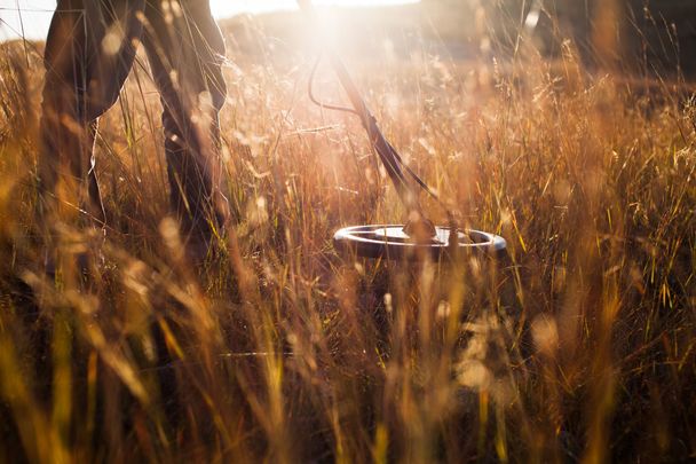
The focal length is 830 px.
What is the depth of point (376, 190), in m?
1.808
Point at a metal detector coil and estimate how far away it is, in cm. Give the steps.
Location: (409, 248)
Endpoints: (333, 241), (505, 245)
Span in pixels = sqrt((505 - 333)**2 + (245 - 241)**2) = 172 px
Real span ~ 28.0 cm
Depth = focal length * real span / span in pixels = 830 * 28.0 / 172 = 135.1 cm
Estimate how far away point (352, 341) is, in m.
1.270
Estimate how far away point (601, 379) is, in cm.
114.8
